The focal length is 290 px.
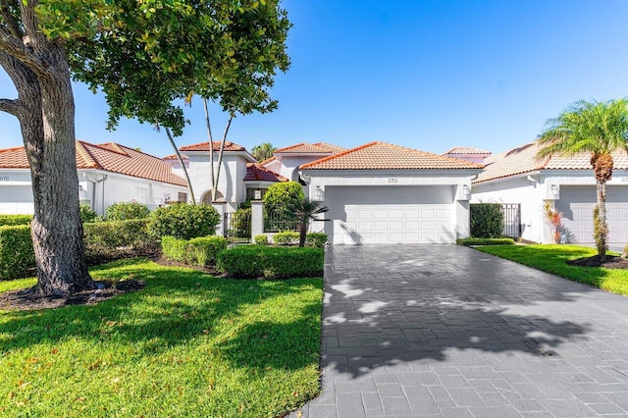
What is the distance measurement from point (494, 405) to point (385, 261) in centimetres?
742

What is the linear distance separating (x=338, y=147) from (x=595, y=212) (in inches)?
850

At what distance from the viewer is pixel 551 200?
1450 centimetres

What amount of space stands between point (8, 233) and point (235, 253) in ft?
18.0

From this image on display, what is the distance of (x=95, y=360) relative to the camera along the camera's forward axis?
11.5ft

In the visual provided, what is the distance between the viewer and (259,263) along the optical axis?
7.59 metres

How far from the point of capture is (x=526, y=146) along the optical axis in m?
23.4

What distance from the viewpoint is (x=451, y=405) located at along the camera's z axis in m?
2.78

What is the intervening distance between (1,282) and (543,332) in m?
11.3

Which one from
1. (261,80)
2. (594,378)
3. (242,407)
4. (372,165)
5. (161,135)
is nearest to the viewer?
(242,407)

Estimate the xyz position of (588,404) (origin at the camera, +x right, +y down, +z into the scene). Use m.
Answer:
(2.64, 1.89, 2.79)

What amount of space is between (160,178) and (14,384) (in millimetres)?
20444

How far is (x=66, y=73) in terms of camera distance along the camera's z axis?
562 cm

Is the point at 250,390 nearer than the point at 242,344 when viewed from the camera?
Yes

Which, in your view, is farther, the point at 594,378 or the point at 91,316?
the point at 91,316

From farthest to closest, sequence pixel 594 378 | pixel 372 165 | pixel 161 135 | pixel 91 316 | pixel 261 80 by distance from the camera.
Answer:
pixel 161 135, pixel 372 165, pixel 261 80, pixel 91 316, pixel 594 378

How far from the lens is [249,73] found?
20.8ft

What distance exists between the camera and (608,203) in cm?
1489

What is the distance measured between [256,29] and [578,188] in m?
17.6

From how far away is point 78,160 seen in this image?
15.9 meters

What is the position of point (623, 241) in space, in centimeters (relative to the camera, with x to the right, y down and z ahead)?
(1573, 167, 1471)

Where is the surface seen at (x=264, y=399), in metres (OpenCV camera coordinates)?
(-0.48, 1.84, 2.80)

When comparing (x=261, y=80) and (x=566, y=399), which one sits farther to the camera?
(x=261, y=80)
